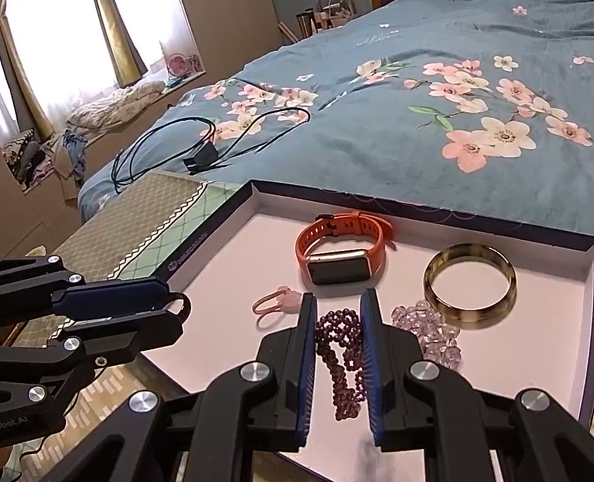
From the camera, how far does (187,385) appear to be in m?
0.222

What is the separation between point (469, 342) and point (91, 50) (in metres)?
2.677

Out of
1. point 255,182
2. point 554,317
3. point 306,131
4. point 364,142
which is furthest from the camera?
point 306,131

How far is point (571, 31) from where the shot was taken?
873 mm

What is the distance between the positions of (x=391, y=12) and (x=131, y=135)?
1.615 metres

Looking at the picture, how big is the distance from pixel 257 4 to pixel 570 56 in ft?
7.903

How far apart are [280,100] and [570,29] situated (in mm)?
1129

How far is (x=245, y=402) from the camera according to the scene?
0.074 meters

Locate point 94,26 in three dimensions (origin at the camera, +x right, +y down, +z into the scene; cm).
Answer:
(-144.5, -141.5, 187.5)

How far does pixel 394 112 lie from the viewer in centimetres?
51.9

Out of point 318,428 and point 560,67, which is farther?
point 560,67

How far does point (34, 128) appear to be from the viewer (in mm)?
1746

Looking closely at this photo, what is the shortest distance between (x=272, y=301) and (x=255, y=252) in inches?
2.33

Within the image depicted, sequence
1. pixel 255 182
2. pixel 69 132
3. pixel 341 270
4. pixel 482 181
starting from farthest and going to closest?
pixel 69 132 > pixel 482 181 > pixel 255 182 > pixel 341 270

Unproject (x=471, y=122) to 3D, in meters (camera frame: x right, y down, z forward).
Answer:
(0.251, -0.171, 0.461)

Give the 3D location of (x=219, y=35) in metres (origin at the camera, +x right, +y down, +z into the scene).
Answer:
(-0.586, -1.444, 2.241)

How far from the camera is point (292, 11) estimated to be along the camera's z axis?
7.976ft

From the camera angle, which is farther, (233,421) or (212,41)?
(212,41)

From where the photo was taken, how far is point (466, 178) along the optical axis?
0.395 metres

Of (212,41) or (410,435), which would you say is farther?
(212,41)

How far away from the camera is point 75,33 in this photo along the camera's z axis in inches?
70.84

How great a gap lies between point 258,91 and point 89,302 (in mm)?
963

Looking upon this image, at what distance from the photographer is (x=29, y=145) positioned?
1.587m
